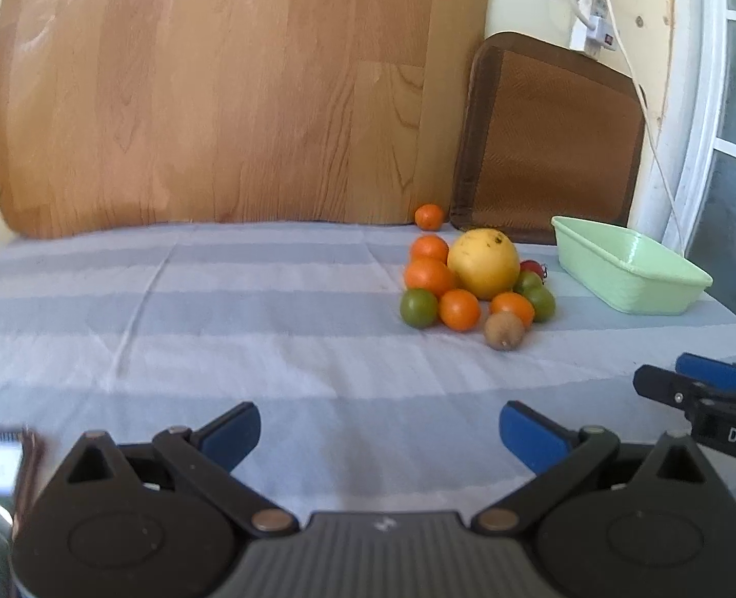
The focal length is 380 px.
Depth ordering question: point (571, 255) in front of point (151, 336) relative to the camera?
No
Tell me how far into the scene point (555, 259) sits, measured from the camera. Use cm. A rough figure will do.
45
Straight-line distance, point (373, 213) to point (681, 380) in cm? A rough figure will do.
43
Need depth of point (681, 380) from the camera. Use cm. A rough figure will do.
16
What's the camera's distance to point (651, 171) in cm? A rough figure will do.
58
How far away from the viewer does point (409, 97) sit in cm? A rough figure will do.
45
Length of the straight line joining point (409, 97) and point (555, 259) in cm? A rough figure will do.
29
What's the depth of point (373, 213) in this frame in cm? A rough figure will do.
51
